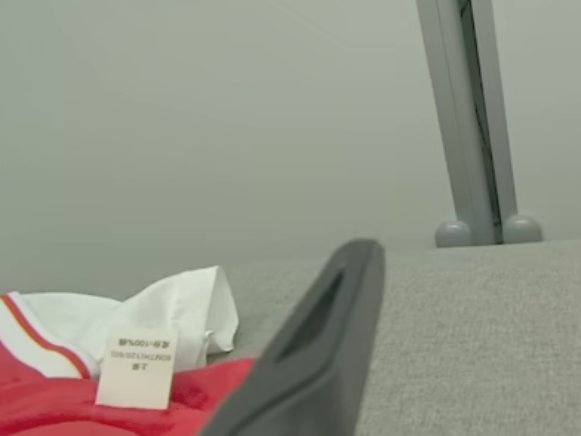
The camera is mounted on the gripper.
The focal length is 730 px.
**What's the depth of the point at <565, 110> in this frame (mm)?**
622 mm

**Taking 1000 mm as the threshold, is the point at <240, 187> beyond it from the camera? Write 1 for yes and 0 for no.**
0

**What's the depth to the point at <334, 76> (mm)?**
694 mm

